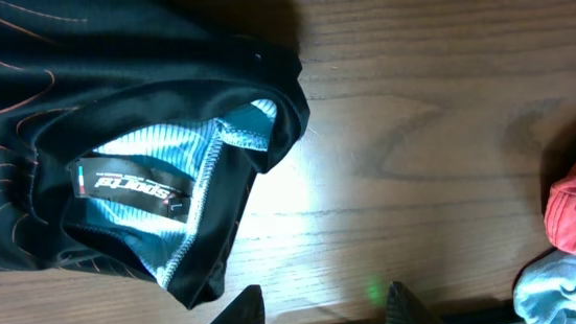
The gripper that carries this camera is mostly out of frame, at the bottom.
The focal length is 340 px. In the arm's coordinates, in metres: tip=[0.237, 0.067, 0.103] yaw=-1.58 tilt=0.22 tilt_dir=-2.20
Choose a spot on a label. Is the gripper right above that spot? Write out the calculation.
Label: pixel (113, 179)
Spot straight below the gripper: (288, 141)
Offset right in the image ≈ -0.082 m
Offset up in the image ≈ 0.001 m
Image right, in the arm's axes = (cos(yaw), sin(yaw)) = (cos(-1.58), sin(-1.58)) = (-0.009, -1.000)
Image up, in the arm's axes = (-sin(yaw), cos(yaw)) = (1.000, -0.009)
Move = offset right * image right + offset up * image up = -0.082 * (-0.009, -1.000) + 0.001 * (1.000, -0.009) = (0.002, 0.082) m
New position = tip + move = (0.237, 0.067) + (0.002, 0.082) = (0.239, 0.149) m
Distance to move = sqrt(0.002^2 + 0.082^2) = 0.082 m
Lined up (within 0.02 m)? 0.082 >= 0.02, so no
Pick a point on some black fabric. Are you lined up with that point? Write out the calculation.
Black fabric: pixel (111, 67)
Spot straight below the gripper: (288, 141)
Offset right in the image ≈ -0.063 m
Offset up in the image ≈ 0.053 m
Image right, in the arm's axes = (cos(yaw), sin(yaw)) = (cos(-1.58), sin(-1.58)) = (-0.009, -1.000)
Image up, in the arm's axes = (-sin(yaw), cos(yaw)) = (1.000, -0.009)
Move = offset right * image right + offset up * image up = -0.063 * (-0.009, -1.000) + 0.053 * (1.000, -0.009) = (0.054, 0.063) m
New position = tip + move = (0.237, 0.067) + (0.054, 0.063) = (0.291, 0.130) m
Distance to move = sqrt(0.054^2 + 0.063^2) = 0.083 m
Lined up (within 0.02 m)? 0.083 >= 0.02, so no
